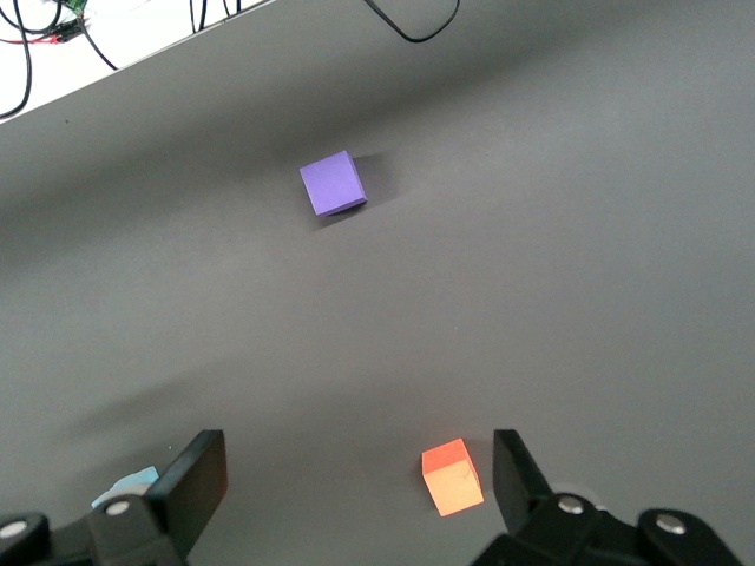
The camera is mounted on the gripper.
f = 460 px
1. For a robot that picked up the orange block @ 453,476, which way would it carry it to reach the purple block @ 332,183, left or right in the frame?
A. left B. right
A
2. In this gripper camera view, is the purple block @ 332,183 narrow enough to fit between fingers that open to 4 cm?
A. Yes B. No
B
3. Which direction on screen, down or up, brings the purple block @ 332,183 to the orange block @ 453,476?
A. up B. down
B
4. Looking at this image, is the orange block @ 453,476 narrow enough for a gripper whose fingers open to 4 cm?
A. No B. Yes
A
